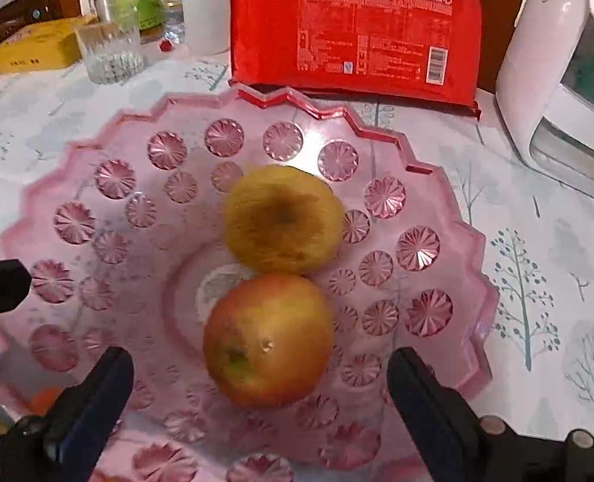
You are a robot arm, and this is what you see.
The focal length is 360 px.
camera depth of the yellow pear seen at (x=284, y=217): 7.9 in
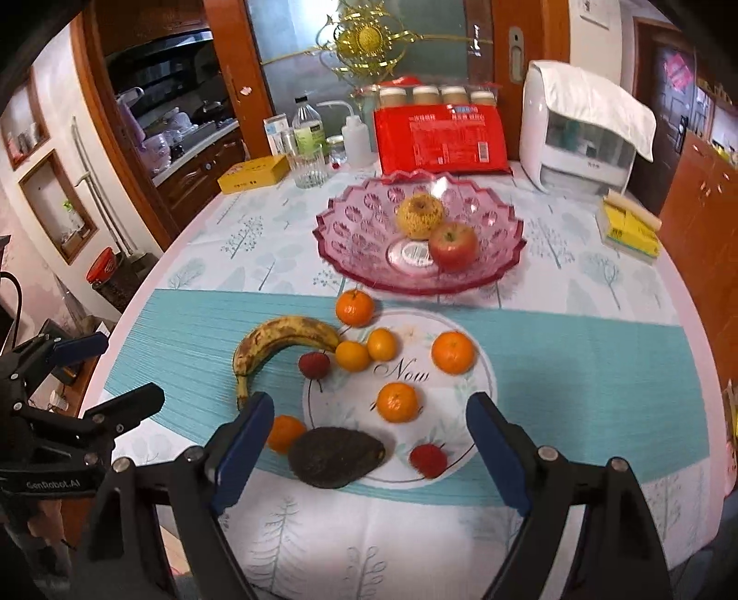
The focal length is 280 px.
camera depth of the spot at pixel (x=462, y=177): 21.2 in
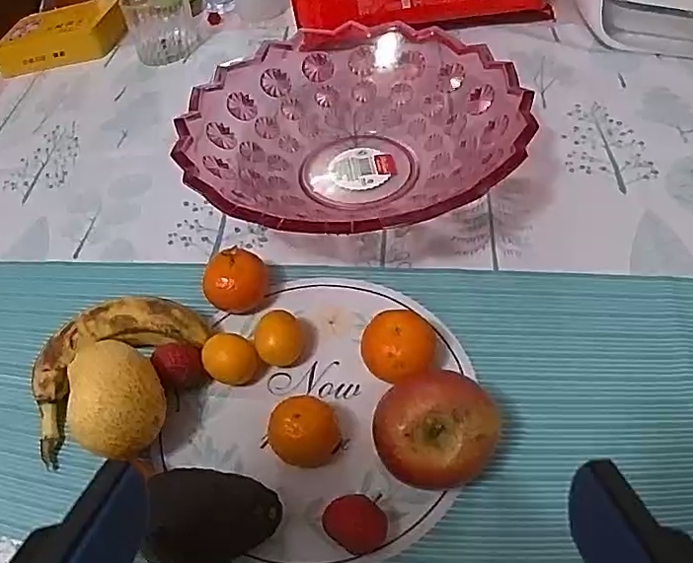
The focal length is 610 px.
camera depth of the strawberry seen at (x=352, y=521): 11.4 in
